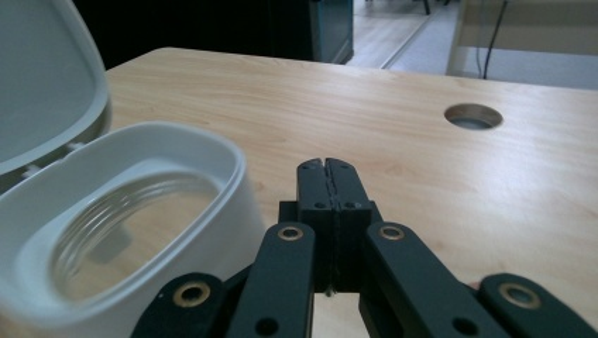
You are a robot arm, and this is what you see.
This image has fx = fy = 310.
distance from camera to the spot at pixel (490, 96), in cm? Close to 31.4 centimetres.
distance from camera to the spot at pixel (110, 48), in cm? Close to 89.7 centimetres.
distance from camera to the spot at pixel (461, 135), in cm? Close to 26.8 centimetres.
